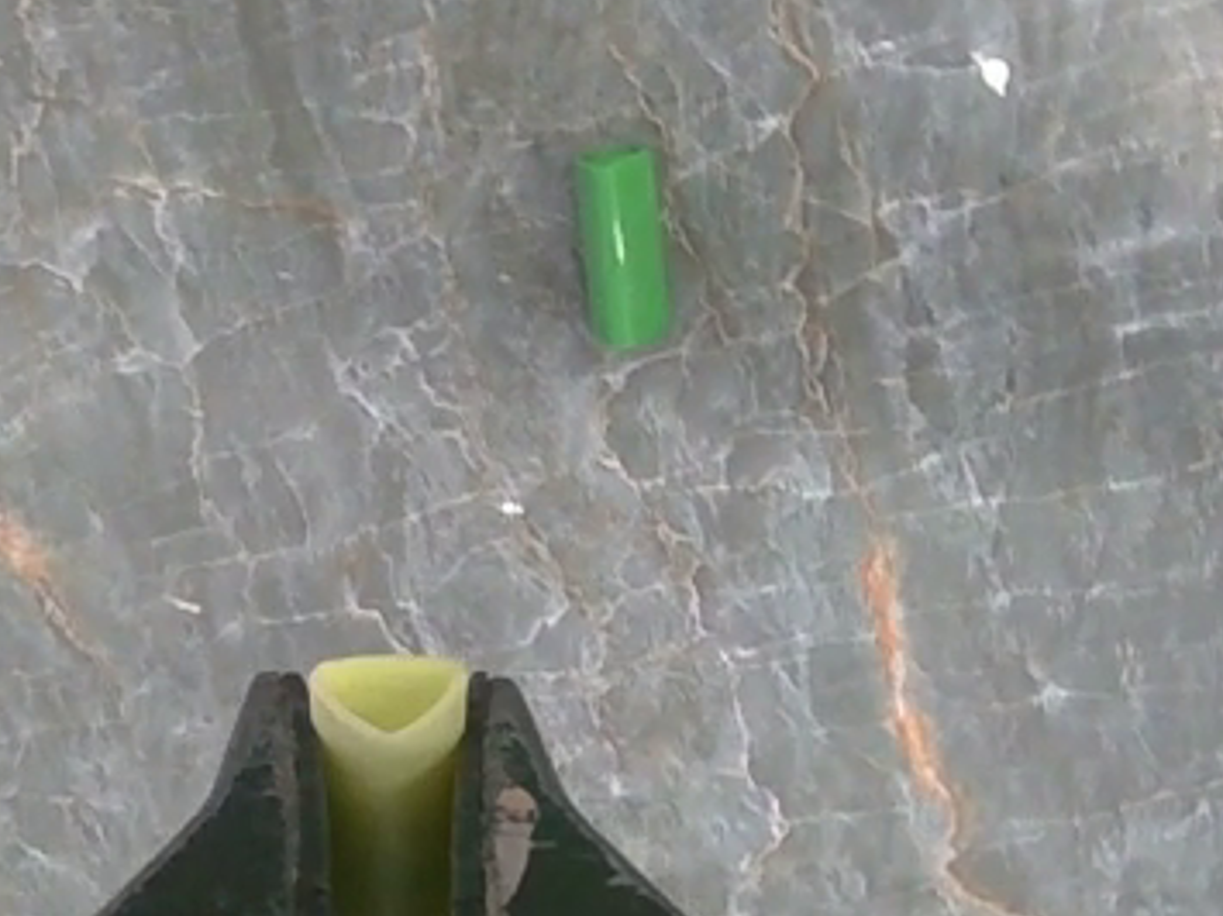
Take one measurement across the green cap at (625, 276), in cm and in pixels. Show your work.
Physical span: about 3.2 cm
Endpoints: (614, 148), (632, 351)
Span in the image = sqrt((632 - 614)^2 + (351 - 148)^2) = 204 px
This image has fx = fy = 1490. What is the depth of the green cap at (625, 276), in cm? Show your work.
Distance = focal length * physical span / span in the image = 1490 * 3.2 / 204 = 23.4 cm
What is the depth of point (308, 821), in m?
0.102
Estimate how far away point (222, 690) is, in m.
0.306
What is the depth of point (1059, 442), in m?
0.240
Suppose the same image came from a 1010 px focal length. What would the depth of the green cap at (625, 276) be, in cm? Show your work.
Distance = focal length * physical span / span in the image = 1010 * 3.2 / 204 = 15.8 cm
